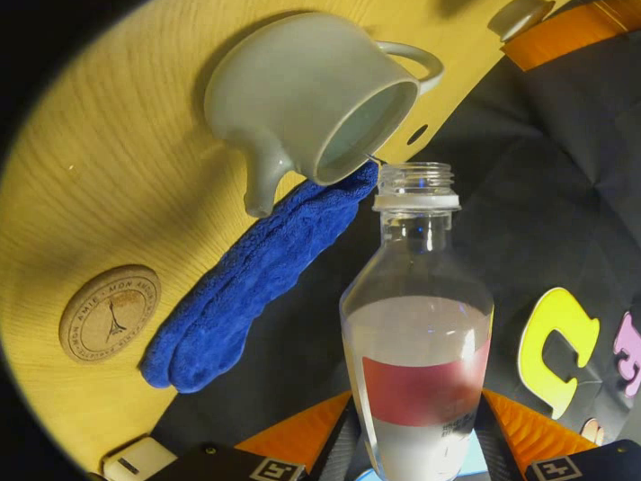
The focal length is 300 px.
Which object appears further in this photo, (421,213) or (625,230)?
(625,230)

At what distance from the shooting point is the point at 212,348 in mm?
286

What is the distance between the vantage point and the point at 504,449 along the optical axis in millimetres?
57

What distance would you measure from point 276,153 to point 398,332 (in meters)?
0.080

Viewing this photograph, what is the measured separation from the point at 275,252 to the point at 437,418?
23.9 cm

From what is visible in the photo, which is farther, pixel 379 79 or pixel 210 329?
pixel 210 329

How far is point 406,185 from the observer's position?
91 mm

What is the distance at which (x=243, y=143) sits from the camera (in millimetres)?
104

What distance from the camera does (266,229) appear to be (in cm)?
27.9

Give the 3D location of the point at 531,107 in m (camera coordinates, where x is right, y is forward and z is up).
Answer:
(0.454, 0.481, 0.386)

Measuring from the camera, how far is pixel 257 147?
0.101m

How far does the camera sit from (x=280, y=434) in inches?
3.57

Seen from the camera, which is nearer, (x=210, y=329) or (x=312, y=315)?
(x=210, y=329)

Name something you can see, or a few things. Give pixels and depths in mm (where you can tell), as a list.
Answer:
- small white box (139, 462)
- teapot (306, 100): 89 mm
- bottle (418, 342): 77 mm
- lid (519, 14)

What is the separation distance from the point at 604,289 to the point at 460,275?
0.815 metres

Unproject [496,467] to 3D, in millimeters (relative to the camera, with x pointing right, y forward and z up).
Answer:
(53, 56, -91)

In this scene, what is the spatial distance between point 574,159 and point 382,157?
0.521 m

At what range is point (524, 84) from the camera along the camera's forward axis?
0.473m
